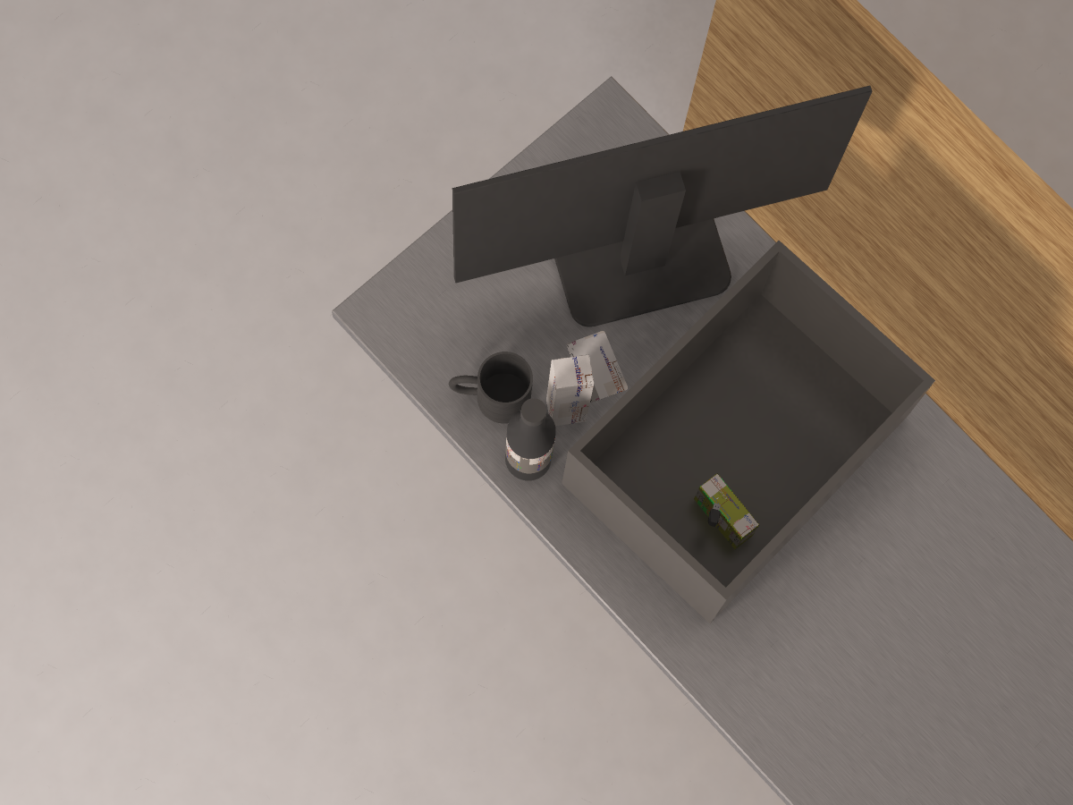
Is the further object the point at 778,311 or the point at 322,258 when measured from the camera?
the point at 322,258

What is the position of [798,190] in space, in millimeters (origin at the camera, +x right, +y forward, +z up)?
(339, 2645, 274)

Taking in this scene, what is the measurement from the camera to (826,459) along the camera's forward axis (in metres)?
2.646

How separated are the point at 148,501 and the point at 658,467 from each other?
3.200ft

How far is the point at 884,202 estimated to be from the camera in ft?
9.634

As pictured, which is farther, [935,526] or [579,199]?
[935,526]

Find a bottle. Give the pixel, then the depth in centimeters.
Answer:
[530, 441], 247.3 centimeters

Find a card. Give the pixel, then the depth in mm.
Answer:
(601, 365), 2673 mm

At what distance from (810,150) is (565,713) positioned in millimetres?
1064

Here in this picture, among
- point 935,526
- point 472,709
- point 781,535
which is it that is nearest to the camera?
point 781,535

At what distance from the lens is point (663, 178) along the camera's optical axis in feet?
8.028

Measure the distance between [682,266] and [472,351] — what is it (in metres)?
0.300

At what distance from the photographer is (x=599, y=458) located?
263.7 centimetres

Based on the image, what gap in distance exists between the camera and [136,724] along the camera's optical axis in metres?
3.136

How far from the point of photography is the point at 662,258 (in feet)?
8.765

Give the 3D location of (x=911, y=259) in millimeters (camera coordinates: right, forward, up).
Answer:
(550, 3000, 209)

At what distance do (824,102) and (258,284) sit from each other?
49.40 inches

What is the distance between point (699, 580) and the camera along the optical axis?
245.0 cm

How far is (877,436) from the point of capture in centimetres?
248.3
